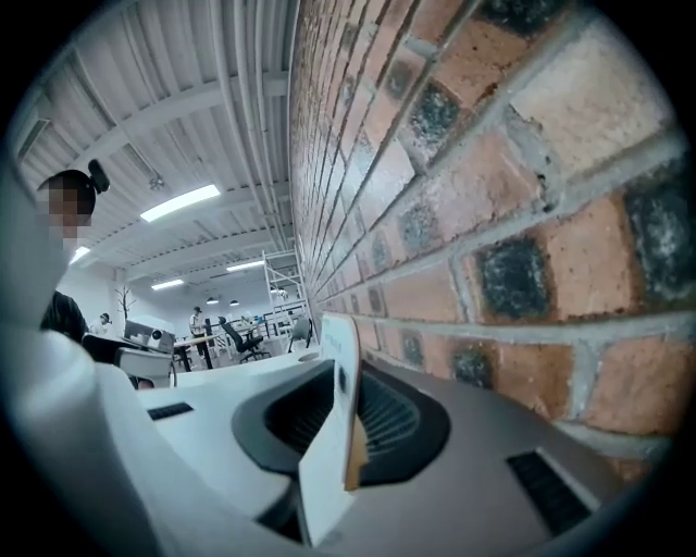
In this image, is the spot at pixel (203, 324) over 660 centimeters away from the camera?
no
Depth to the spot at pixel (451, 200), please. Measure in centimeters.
Roughly 9.3 centimeters from the viewpoint.
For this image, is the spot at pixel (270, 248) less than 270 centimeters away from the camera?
no
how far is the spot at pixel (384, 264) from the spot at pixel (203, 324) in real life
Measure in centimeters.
542.1 centimeters
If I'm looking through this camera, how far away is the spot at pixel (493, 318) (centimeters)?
8.1 centimeters, roughly.
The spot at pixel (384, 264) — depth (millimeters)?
Roughly 198 millimeters.
